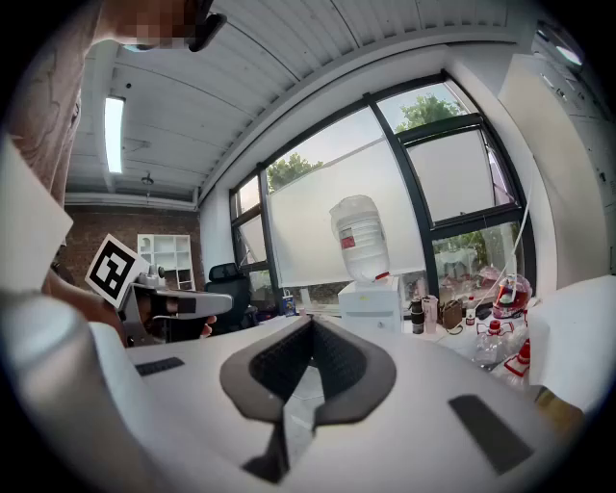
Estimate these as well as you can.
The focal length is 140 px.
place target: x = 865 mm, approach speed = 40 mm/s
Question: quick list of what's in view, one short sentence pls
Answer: There's a large water jug on a white base, some red-capped bottles, a black office chair, white shelves, windows and a black-and-white marker.

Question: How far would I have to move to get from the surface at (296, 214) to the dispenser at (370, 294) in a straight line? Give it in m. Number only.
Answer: 1.24

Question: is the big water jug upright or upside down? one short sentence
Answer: The big jug is upside down, with its neck pointing down.

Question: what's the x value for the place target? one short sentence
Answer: The place target's x is 865 mm.

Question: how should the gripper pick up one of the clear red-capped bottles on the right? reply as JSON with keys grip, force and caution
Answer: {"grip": "around the body, below the cap", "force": "light", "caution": "thin plastic may crumple, and other items are close by"}

